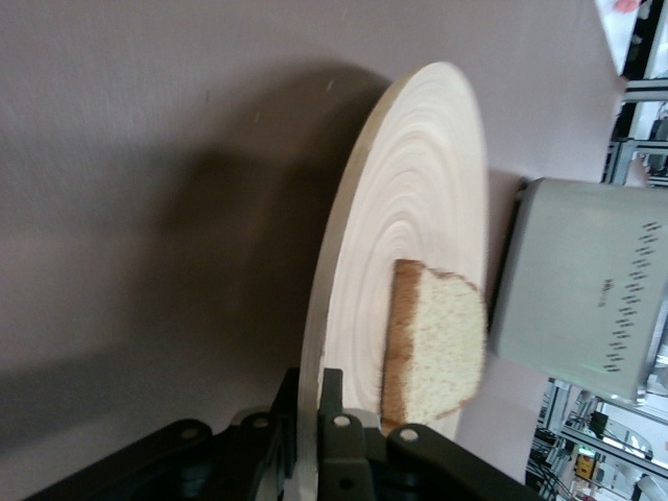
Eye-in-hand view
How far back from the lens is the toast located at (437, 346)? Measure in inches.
11.0
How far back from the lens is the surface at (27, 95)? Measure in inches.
4.7
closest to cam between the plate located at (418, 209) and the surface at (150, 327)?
surface at (150, 327)
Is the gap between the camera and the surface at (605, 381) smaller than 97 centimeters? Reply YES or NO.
YES
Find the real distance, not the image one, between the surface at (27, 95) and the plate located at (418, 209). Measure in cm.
20.0
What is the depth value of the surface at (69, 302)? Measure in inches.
5.6
